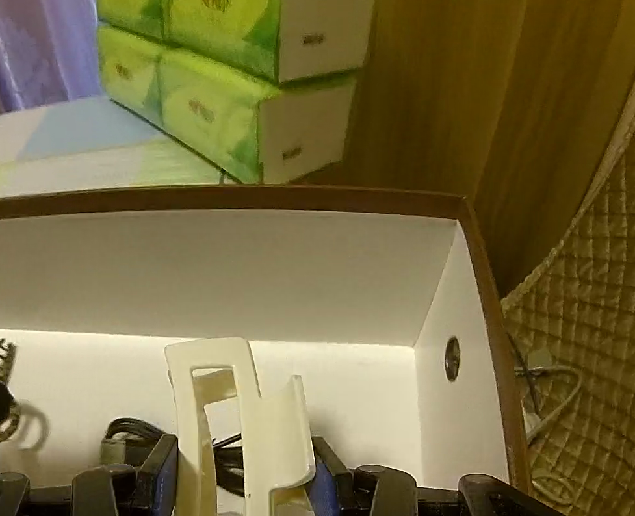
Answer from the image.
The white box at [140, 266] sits 230 mm from the camera.
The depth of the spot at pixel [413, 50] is 502 mm.
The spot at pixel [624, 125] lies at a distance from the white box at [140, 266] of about 648 mm.
